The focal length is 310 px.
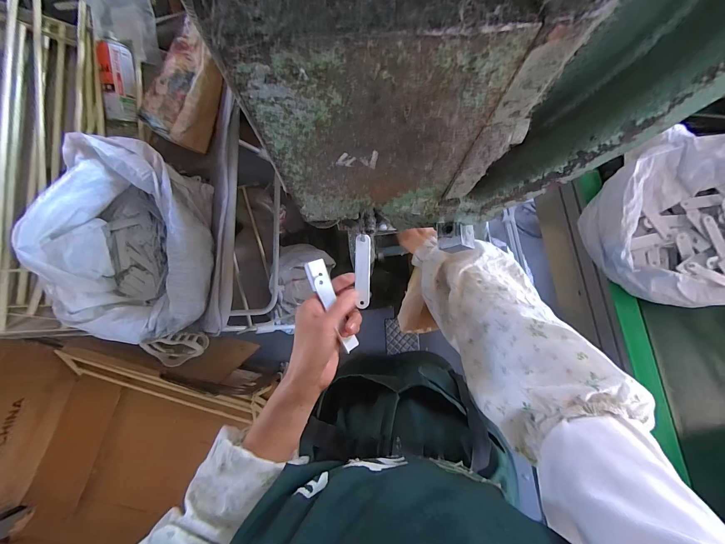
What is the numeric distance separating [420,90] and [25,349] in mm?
1430

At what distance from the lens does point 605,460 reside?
0.679 feet

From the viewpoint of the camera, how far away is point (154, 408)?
4.142 feet

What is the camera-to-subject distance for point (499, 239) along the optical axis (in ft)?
4.59

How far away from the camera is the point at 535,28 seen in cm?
7.5

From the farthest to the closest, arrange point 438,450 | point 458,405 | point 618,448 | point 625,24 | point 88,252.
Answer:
point 88,252 → point 458,405 → point 438,450 → point 618,448 → point 625,24

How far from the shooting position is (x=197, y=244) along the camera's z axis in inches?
22.72

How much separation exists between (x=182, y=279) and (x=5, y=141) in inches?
20.06

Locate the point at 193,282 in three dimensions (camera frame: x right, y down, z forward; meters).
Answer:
(-0.322, 0.019, 0.587)

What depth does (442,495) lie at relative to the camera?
0.675ft

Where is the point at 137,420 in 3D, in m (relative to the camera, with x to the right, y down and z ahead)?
(-0.894, 0.590, 1.225)

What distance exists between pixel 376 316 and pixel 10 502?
55.48 inches

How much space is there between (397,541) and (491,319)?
248 millimetres

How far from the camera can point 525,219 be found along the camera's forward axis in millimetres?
1409

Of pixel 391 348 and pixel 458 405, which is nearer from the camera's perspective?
pixel 458 405

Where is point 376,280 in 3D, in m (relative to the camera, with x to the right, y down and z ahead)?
(0.056, 0.034, 1.244)

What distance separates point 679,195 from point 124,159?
98.9 centimetres

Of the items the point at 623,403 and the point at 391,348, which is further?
the point at 391,348

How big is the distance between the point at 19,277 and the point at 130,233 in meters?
0.24

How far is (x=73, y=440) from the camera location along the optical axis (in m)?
1.17

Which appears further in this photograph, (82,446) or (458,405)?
(82,446)

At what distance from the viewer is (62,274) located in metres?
0.51

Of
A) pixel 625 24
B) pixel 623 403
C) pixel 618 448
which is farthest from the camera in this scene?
pixel 623 403
